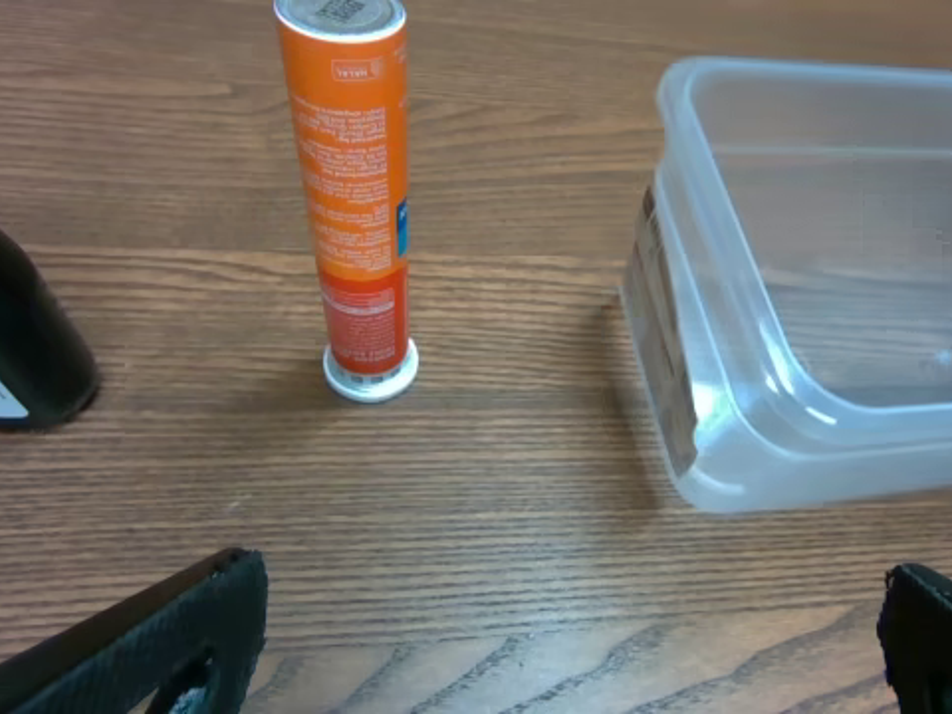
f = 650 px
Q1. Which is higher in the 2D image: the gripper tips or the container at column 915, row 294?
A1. the container at column 915, row 294

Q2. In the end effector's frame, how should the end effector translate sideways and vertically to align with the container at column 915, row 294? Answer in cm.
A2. 17.6 right, 4.2 down

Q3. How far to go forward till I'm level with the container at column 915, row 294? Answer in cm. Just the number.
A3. 23.9

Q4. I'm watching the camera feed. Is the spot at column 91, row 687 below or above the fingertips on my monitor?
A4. below

